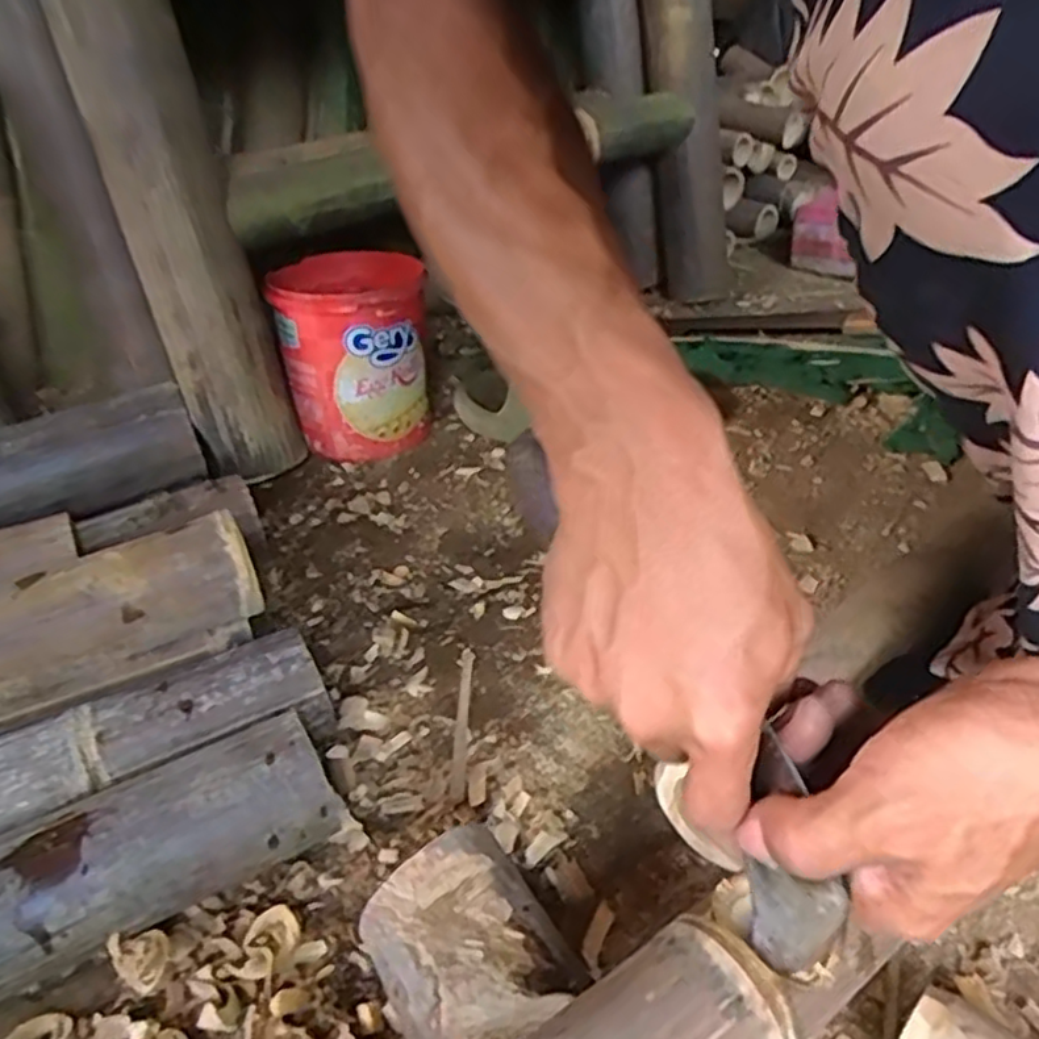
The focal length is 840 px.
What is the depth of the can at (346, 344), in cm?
80.1
